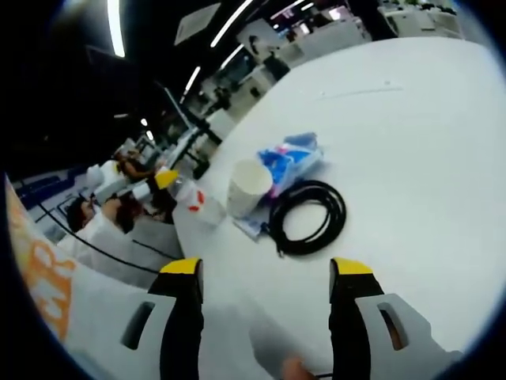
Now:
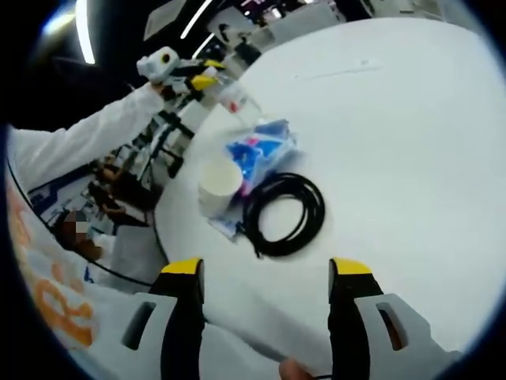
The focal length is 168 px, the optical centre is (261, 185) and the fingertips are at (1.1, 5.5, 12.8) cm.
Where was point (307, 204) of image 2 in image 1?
[331, 210]
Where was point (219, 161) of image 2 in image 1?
[252, 164]
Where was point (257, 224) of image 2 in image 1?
[281, 225]
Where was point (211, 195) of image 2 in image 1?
[244, 193]
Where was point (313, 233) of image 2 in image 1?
[333, 236]
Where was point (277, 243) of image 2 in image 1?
[299, 243]
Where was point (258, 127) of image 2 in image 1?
[287, 137]
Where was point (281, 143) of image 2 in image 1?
[309, 153]
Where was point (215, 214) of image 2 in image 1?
[241, 213]
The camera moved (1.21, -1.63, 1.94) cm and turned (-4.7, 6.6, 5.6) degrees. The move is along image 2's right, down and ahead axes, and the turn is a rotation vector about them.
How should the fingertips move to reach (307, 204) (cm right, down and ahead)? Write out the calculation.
Same point in image 1: (331, 210)
Lens distortion: small
Without the rotation = (331, 210) rotated by (4.7, -6.6, -5.6) degrees = (310, 190)
Disparity in y = 190 - 204 = -14 px
Pixels from centre = 190 - 185 = 5 px
Depth = (focal length · move down - pixels from centre · move ahead) / disparity = (168 · (-1.63) - 5 · 1.94) / (-14) = (-273.84 - 9.7) / (-14) = -283.54 / (-14) = 20.3 cm
Right of the camera ≈ 5.8 cm
Down from the camera ≈ 2.4 cm
Offset = (right, down, depth) - fingertips = (5.8, 2.4, 20.3) - (1.1, 5.5, 12.8) = (4.7, -3.1, 7.5) cm
Between the fingers? no
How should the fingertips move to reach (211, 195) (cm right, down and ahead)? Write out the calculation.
Same point in image 1: (244, 193)
Lens distortion: small
Without the rotation = (244, 193) rotated by (4.7, -6.6, -5.6) degrees = (224, 182)
Disparity in x = 224 - 211 = 13 px
Pixels from centre = 224 - 261 = -37 px
Depth = (focal length · move right - pixels from centre · move ahead) / disparity = (168 · 1.21 - (-37) · 1.94) / 13 = (203.28 - (-71.78)) / 13 = 275.06 / 13 = 21.2 cm
Right of the camera ≈ -6.5 cm
Down from the camera ≈ 1.3 cm
Offset = (right, down, depth) - fingertips = (-6.5, 1.3, 21.2) - (1.1, 5.5, 12.8) = (-7.6, -4.2, 8.4) cm
Between the fingers? no
